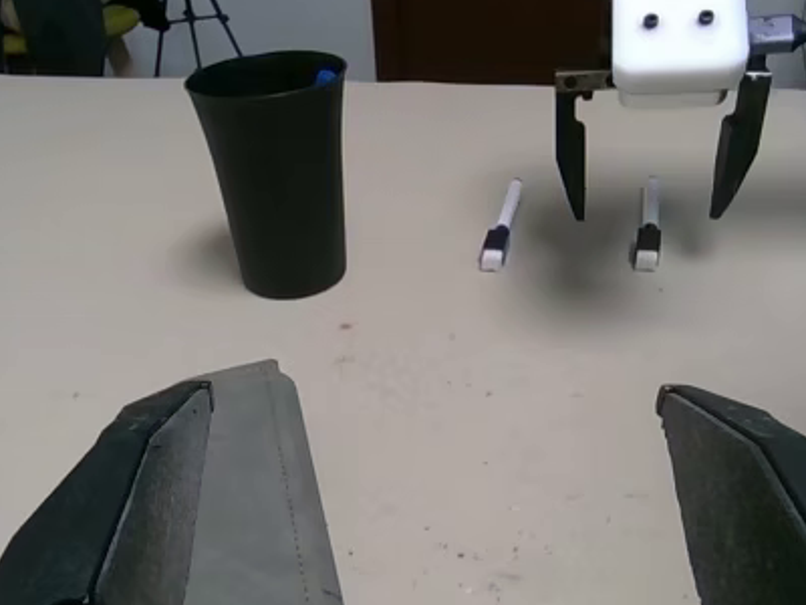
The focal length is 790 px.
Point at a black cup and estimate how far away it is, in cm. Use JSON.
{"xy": [266, 105], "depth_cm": 36.0}
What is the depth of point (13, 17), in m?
1.533
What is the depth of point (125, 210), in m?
0.552
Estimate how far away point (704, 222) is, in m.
0.457
